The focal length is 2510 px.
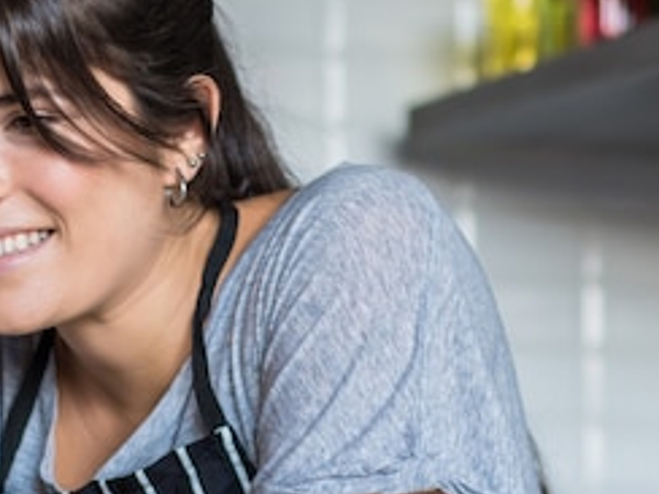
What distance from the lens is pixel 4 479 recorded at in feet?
5.70

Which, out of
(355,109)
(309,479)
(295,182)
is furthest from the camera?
(355,109)

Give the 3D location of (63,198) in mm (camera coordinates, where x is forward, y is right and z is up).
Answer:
(1581, -168, 31)

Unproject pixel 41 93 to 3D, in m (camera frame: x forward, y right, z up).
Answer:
(1.55, -0.18, 0.10)

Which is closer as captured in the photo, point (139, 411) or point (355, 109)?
point (139, 411)

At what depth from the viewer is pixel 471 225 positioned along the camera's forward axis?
3.81 m

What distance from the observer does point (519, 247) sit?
152 inches

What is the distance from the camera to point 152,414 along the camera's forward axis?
1.69 meters

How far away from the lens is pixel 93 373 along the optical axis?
5.72ft

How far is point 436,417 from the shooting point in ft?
5.08

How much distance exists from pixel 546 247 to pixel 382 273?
231 centimetres

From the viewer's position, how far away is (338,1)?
3.78m

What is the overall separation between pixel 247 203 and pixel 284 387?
0.75 feet

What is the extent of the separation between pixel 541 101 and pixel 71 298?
1.83 meters

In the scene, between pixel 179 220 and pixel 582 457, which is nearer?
pixel 179 220

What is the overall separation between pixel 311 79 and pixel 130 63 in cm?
215

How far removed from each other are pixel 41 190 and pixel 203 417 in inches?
7.7

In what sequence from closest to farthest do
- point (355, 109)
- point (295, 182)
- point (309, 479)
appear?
point (309, 479)
point (295, 182)
point (355, 109)

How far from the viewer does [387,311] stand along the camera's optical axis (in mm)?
1570

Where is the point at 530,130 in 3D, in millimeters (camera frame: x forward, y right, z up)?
(3591, 287, 165)

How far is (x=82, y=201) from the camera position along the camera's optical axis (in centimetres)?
159

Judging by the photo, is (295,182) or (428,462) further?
(295,182)

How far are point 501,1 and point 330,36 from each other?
0.86 ft
